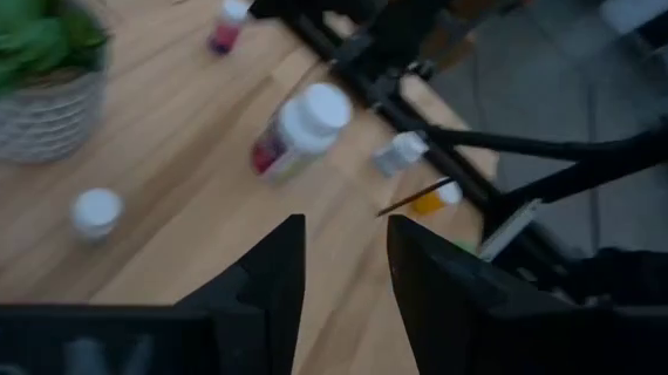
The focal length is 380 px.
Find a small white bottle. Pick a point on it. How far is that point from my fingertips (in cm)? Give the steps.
Where the fingertips would meet: pixel (350, 234), depth: about 11.0 cm
Small white bottle: pixel (400, 154), depth: about 60.1 cm
Ahead = object depth - fingertip depth = 60.1 - 11.0 = 49.1 cm
Right of the fingertips: about 12.4 cm
Down from the fingertips: about -4.1 cm
Distance = sqrt(ahead^2 + right^2 + down^2) = sqrt(49.1^2 + 12.4^2 + (-4.1)^2) = 50.8 cm
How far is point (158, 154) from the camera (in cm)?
44.8
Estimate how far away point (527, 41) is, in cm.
403.7
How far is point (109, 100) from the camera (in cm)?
44.4
